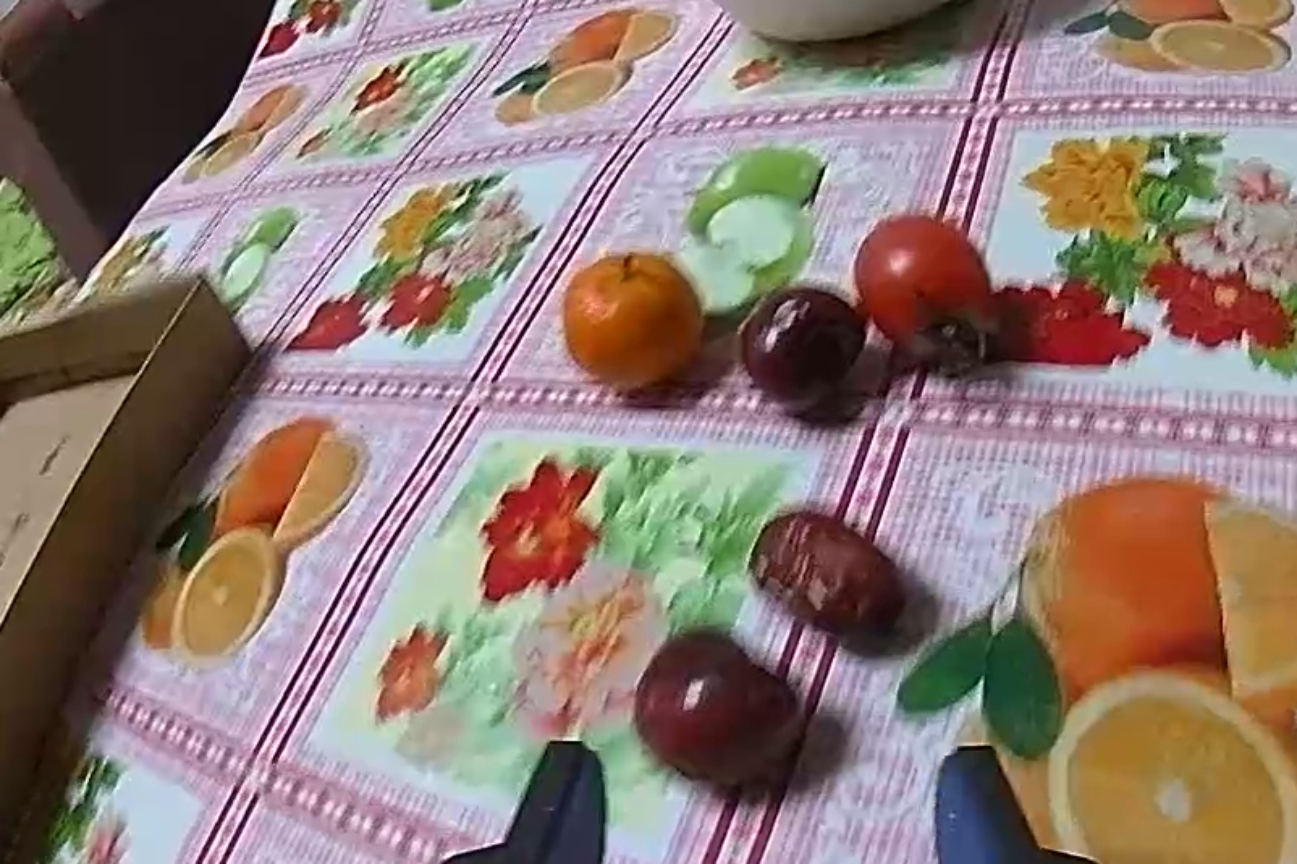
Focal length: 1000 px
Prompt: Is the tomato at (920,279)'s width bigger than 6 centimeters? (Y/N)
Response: N.

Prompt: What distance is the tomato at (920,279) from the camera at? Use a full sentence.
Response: The distance between the lens and the tomato at (920,279) is 20.6 centimeters.

